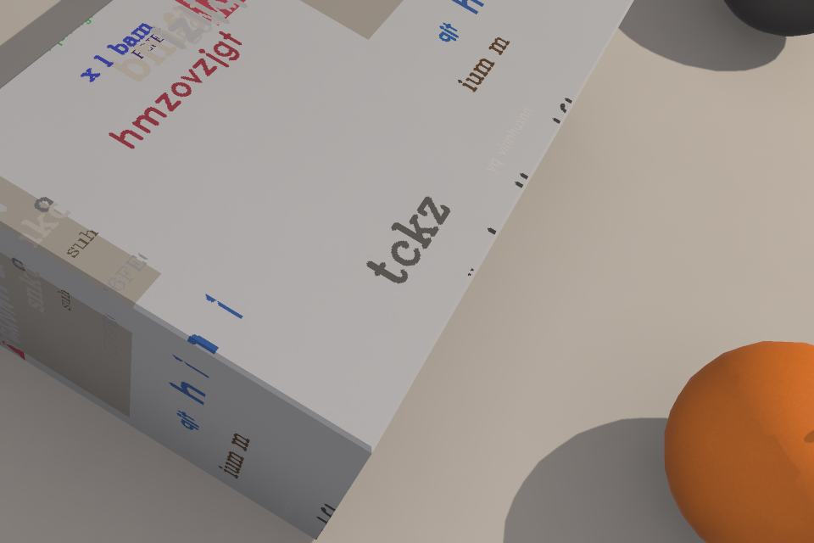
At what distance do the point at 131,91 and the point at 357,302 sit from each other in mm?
71

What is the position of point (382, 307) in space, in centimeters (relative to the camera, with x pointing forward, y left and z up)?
(18.7, 0.5, -0.8)

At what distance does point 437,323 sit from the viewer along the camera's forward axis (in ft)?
0.619

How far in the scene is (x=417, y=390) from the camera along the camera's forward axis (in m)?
0.248

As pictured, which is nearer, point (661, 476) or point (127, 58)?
point (127, 58)

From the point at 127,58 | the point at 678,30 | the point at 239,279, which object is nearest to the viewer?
the point at 239,279

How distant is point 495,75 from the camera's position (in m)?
0.235

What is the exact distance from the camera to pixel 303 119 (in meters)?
0.209

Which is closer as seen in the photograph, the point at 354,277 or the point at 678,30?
the point at 354,277

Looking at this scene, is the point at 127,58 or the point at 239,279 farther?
the point at 127,58

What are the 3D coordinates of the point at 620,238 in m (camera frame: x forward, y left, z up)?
(0.299, -0.072, 0.011)

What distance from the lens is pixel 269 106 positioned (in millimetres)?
208

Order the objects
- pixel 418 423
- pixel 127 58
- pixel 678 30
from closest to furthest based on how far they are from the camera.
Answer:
pixel 127 58 < pixel 418 423 < pixel 678 30

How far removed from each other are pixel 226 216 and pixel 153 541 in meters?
0.080

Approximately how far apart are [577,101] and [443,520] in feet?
0.563

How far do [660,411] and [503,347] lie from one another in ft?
0.168

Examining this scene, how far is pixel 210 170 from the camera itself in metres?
0.194

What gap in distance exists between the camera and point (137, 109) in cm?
19.8

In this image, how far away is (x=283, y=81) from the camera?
21.4 cm

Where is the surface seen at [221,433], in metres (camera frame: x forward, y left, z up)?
(0.197, 0.041, -0.036)

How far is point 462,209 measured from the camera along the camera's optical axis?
0.207m

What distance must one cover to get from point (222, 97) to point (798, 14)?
25.4cm
